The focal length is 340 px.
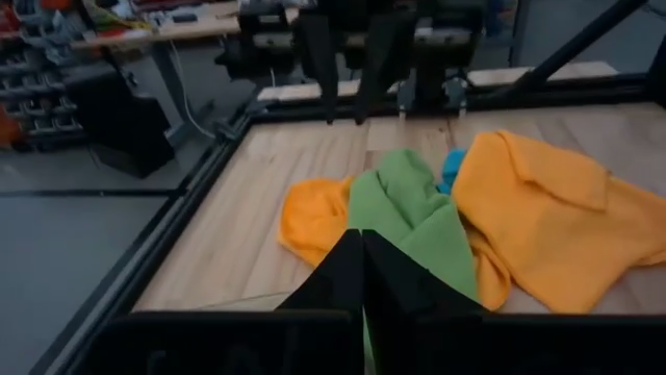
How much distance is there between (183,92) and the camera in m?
2.516

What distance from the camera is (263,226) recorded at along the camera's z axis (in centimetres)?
46.0

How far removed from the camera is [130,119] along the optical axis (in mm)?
2038

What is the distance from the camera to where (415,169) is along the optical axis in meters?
0.413

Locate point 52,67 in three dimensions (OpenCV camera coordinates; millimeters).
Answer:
(-1913, -834, 2254)

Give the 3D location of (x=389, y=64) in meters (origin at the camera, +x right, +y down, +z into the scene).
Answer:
(0.038, -0.088, 0.234)

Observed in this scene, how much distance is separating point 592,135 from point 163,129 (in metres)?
2.342

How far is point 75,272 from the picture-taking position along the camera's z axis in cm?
164.0

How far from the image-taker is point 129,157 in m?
2.131

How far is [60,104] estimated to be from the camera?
2442mm

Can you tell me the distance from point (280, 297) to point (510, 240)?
0.250m

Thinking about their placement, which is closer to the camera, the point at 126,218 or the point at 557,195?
the point at 557,195

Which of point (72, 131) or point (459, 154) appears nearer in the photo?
point (459, 154)

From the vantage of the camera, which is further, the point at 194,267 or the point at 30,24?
the point at 30,24

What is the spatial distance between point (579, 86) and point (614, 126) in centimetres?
11.9

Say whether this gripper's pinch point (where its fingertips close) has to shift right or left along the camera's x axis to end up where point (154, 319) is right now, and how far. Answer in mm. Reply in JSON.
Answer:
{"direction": "left", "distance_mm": 29}

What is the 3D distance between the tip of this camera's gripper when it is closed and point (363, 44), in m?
0.179

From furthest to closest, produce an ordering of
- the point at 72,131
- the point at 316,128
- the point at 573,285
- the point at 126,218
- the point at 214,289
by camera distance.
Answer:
1. the point at 72,131
2. the point at 126,218
3. the point at 316,128
4. the point at 214,289
5. the point at 573,285

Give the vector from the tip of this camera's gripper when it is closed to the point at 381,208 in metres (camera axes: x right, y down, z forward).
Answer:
(0.042, 0.001, 0.270)

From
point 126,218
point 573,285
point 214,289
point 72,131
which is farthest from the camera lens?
point 72,131

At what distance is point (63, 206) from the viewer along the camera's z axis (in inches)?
81.85

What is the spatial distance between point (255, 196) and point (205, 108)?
262.5 cm

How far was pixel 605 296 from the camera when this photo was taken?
1.012 feet

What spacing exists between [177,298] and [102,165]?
2536 mm

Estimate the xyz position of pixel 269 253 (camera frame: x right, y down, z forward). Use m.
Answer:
(-0.083, 0.078, 0.419)

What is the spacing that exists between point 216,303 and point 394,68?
1.006ft

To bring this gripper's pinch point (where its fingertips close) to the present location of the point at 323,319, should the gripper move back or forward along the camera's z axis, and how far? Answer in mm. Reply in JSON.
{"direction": "back", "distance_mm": 75}
